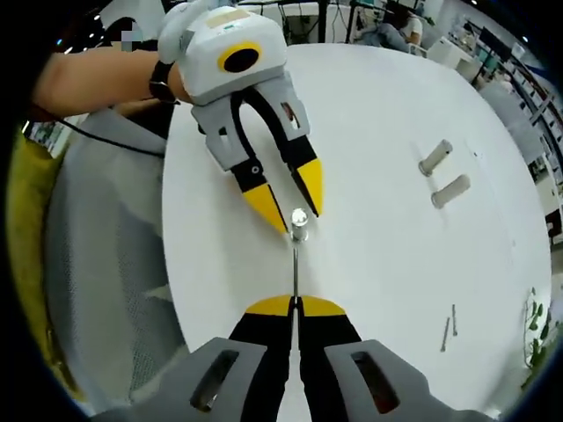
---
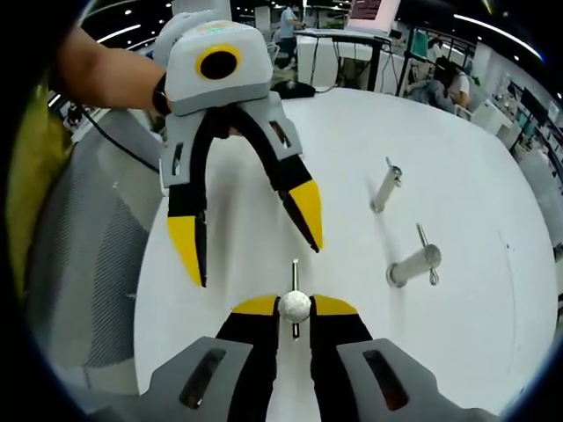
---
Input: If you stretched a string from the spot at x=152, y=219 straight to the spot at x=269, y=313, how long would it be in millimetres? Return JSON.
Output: {"value_mm": 258}
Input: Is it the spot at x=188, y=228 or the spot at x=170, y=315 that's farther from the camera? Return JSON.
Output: {"value": "spot at x=170, y=315"}
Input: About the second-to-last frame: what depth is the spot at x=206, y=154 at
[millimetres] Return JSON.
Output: {"value_mm": 241}
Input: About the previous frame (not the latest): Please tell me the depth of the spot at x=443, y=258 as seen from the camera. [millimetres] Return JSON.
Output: {"value_mm": 177}
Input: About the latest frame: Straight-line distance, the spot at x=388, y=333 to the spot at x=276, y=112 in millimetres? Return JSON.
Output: {"value_mm": 220}
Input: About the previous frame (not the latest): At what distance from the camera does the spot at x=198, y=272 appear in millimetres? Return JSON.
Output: {"value_mm": 187}
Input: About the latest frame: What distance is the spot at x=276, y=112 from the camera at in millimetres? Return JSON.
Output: {"value_mm": 130}
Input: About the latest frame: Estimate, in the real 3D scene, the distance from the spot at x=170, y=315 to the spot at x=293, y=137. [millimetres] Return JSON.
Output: {"value_mm": 210}
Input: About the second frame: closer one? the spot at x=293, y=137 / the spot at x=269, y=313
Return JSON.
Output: {"value": "spot at x=269, y=313"}
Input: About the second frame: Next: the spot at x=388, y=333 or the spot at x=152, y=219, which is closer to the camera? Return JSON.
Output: {"value": "spot at x=388, y=333"}
